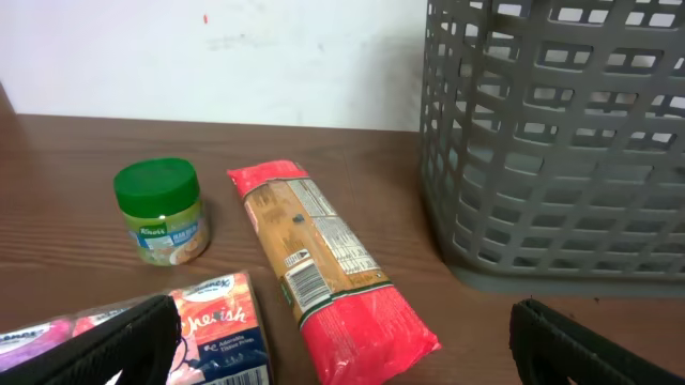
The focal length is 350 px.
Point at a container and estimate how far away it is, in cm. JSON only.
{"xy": [155, 183], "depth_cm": 29.1}
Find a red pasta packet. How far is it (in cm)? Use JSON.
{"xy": [367, 335], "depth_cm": 24.0}
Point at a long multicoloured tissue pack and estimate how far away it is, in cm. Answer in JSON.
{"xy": [222, 352], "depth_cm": 20.2}
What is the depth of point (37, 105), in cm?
59.9
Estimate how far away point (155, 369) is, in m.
0.085
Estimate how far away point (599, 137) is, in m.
0.222
